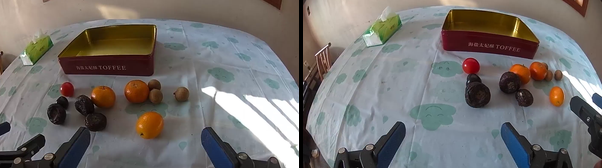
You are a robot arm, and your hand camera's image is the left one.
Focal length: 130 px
the oval orange fruit at pixel (150, 124) grasp width: 1.5 inches.
3D distance between the empty red toffee tin at pixel (108, 67) and the oval orange fruit at pixel (150, 124): 6.2 inches.
